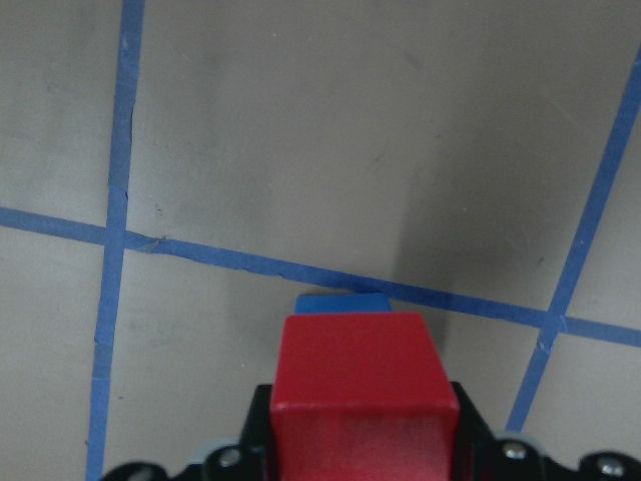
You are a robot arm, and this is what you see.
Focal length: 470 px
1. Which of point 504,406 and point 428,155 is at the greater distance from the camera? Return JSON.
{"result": "point 504,406"}
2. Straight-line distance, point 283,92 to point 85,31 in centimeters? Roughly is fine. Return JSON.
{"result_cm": 10}
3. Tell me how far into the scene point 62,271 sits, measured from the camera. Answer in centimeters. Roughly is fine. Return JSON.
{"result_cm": 25}
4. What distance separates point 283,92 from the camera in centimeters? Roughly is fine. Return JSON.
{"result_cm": 22}
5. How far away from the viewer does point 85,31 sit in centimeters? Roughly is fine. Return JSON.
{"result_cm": 21}
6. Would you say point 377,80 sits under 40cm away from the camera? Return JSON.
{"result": true}
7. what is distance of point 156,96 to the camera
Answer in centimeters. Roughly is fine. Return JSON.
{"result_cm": 22}
